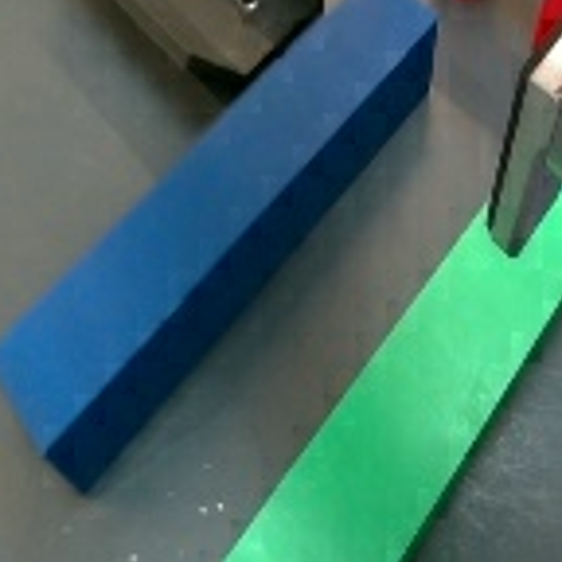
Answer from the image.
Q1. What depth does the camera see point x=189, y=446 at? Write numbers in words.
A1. Two hundred thirty-five millimetres

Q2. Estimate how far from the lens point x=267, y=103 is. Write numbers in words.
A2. Two hundred forty-four millimetres

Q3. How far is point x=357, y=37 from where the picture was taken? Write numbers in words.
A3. Two hundred fifty-four millimetres

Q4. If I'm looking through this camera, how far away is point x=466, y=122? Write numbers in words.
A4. Two hundred seventy-seven millimetres

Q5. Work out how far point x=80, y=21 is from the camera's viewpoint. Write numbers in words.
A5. Three hundred twenty-five millimetres

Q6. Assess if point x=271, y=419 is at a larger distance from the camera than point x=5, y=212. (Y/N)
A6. N

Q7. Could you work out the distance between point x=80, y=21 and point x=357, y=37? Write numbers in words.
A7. One hundred fifty-seven millimetres

